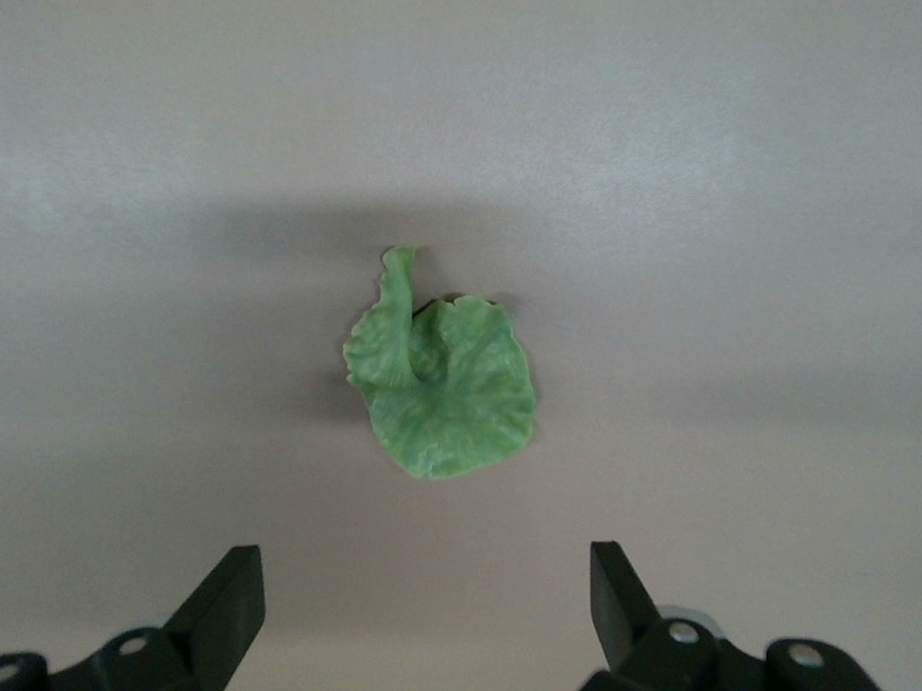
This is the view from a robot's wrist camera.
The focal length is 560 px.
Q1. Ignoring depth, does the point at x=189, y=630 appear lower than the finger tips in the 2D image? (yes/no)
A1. Yes.

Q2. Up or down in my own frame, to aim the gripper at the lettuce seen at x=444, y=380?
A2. Up.

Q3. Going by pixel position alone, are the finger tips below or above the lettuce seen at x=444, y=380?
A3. Below.

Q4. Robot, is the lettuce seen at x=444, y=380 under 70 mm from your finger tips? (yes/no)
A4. No.

